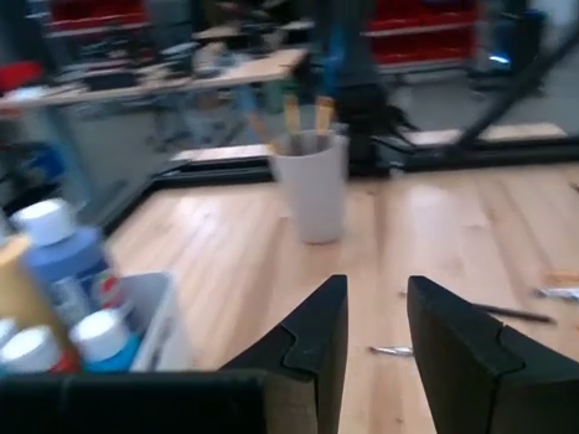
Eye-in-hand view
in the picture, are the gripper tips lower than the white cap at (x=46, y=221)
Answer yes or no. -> yes
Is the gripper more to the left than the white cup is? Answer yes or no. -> no
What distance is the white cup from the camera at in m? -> 0.434
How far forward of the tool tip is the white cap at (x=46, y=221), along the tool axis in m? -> 0.154
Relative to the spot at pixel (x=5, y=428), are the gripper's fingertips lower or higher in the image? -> higher
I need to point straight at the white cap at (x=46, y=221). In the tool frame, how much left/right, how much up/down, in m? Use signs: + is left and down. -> (0.209, 0.032)
